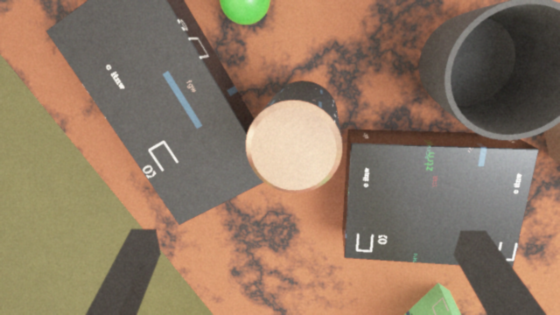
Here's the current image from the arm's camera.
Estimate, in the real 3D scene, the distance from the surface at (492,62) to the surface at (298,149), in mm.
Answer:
207
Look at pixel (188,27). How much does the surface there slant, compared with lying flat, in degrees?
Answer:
89
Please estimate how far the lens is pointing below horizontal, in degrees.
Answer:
71
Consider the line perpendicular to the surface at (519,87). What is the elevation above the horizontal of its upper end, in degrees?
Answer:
3
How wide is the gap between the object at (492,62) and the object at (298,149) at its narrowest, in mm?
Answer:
75
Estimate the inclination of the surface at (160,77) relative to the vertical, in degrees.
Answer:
90
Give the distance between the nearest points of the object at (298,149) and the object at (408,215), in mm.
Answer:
13
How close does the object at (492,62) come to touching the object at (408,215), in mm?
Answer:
19
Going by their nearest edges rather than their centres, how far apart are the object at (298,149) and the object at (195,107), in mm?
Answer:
12
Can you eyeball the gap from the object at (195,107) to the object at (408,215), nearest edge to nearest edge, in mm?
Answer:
67
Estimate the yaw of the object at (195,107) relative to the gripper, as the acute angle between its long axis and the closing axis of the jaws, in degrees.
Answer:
60
